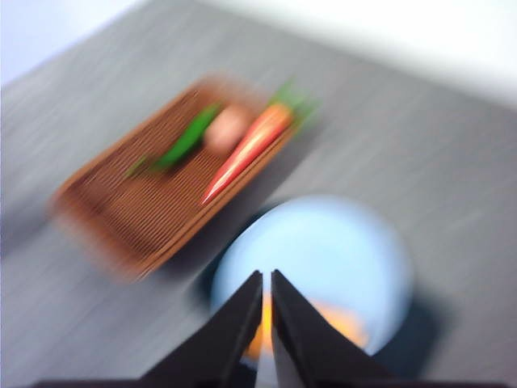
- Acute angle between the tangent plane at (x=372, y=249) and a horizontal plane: 30 degrees
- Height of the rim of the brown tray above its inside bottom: 5.3 centimeters
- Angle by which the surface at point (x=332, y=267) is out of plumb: 90 degrees
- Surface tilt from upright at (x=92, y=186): 20 degrees
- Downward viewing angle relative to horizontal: 54 degrees
